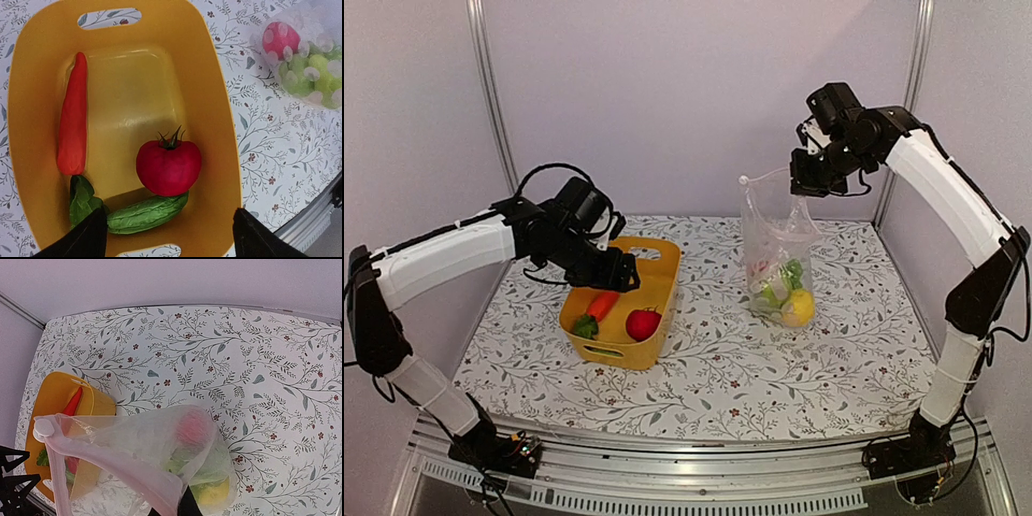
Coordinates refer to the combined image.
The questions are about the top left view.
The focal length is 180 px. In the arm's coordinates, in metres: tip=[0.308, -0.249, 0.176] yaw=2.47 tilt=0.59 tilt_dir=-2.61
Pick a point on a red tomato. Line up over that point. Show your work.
Red tomato: pixel (169, 167)
Where the gripper would land: (147, 181)
Gap right in the picture: about 0.021 m
Gap up in the picture: about 0.018 m
Picture right, in the arm's axes = (cos(yaw), sin(yaw)) = (cos(2.47), sin(2.47)) = (-0.783, 0.622)
Picture up, in the arm's axes = (-sin(yaw), cos(yaw)) = (-0.622, -0.783)
Move = gap right * picture right + gap up * picture up = 0.021 * (-0.783, 0.622) + 0.018 * (-0.622, -0.783) = (-0.028, -0.001) m
Target = tip + move = (0.308, -0.249) + (-0.028, -0.001) = (0.280, -0.250) m
Distance to move = sqrt((-0.028)^2 + (-0.001)^2) = 0.028 m
Lined up before moving (within 0.02 m)? 0.028 >= 0.02, so no
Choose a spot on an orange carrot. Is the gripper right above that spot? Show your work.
Orange carrot: pixel (73, 115)
Where the gripper would land: (147, 181)
Gap right in the picture: about -0.095 m
Gap up in the picture: about 0.078 m
Picture right, in the arm's axes = (cos(yaw), sin(yaw)) = (cos(2.47), sin(2.47)) = (-0.783, 0.622)
Picture up, in the arm's axes = (-sin(yaw), cos(yaw)) = (-0.622, -0.783)
Move = gap right * picture right + gap up * picture up = -0.095 * (-0.783, 0.622) + 0.078 * (-0.622, -0.783) = (0.026, -0.120) m
Target = tip + move = (0.308, -0.249) + (0.026, -0.120) = (0.334, -0.369) m
Distance to move = sqrt(0.026^2 + (-0.120)^2) = 0.123 m
Lined up (within 0.02 m)? 0.123 >= 0.02, so no
